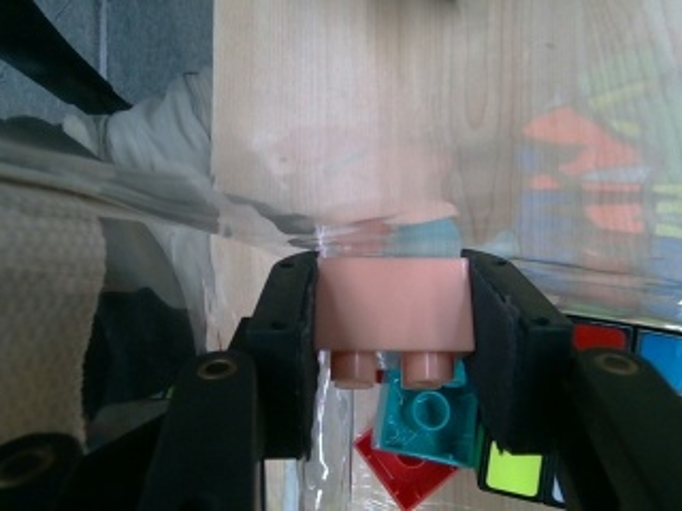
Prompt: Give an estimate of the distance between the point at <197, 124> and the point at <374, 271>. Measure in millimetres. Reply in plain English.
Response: Taking depth into account, the point at <197, 124> and the point at <374, 271> are 246mm apart.

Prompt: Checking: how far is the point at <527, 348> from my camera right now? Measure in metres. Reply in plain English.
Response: In this image, the depth of the point at <527, 348> is roughly 0.071m.

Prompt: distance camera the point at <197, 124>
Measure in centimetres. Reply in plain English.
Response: In this image, the depth of the point at <197, 124> is roughly 30.2cm.

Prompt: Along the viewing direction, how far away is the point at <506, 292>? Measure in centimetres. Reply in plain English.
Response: The point at <506, 292> appears at a camera distance of 8.1cm.

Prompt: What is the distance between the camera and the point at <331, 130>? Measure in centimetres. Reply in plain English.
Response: The z-distance from the camera to the point at <331, 130> is 21.6cm.

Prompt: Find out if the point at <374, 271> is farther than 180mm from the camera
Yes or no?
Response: No

